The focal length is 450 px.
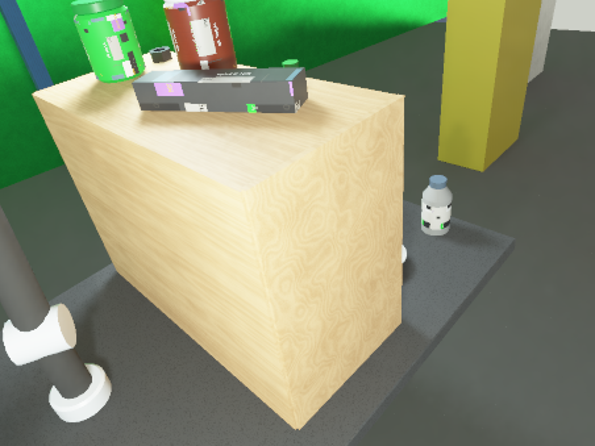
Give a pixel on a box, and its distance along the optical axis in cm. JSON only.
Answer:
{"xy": [223, 90], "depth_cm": 51.4}

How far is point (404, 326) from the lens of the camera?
2.341ft

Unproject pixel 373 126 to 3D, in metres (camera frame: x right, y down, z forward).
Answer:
(0.080, -0.102, 0.480)

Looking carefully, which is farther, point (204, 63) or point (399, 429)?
point (399, 429)

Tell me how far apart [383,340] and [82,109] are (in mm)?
545

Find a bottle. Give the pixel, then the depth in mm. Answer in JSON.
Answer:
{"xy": [436, 207], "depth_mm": 843}

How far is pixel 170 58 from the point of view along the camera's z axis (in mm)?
756

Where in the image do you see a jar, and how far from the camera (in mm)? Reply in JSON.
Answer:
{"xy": [199, 25], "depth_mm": 578}

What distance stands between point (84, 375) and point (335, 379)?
0.355m

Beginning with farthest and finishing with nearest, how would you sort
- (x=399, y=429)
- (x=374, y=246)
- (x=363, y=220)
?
1. (x=399, y=429)
2. (x=374, y=246)
3. (x=363, y=220)

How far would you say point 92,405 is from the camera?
0.642 metres

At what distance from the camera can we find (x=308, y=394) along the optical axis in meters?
0.582

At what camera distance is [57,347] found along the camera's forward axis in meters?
0.576

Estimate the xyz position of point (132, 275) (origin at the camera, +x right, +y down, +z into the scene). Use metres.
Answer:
(-0.306, 0.097, 0.834)

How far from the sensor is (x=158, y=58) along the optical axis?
2.447ft

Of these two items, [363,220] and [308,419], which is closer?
[363,220]

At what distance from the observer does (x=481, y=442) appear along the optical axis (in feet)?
4.398

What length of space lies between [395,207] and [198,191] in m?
0.261

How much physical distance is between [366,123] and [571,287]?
167.5cm

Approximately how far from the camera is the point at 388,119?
1.630 feet
